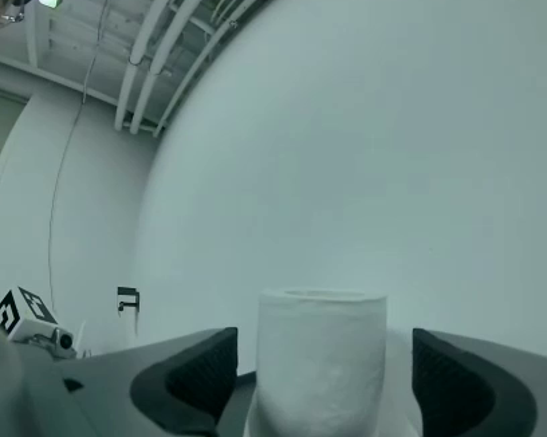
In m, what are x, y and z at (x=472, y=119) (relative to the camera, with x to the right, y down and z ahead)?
(0.127, -0.071, 0.087)

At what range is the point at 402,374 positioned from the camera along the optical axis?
0.085 metres

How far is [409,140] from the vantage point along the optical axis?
122mm

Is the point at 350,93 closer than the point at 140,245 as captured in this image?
Yes

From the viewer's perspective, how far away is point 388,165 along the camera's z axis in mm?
131

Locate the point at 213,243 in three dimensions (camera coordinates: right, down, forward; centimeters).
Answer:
(-9.5, 3.8, 32.5)

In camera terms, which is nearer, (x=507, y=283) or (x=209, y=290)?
(x=507, y=283)

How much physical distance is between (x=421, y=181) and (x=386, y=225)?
0.038 metres

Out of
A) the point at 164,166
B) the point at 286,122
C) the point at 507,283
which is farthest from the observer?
the point at 164,166

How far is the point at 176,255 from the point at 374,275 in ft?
1.566

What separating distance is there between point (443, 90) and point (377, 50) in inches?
4.30

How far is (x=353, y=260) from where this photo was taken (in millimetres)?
135

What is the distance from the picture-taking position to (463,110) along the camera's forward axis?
3.67 inches

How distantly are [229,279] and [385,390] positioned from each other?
21.4 centimetres

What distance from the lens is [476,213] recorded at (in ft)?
0.257

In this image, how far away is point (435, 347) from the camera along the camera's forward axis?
0.050 meters

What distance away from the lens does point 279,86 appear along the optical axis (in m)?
0.311
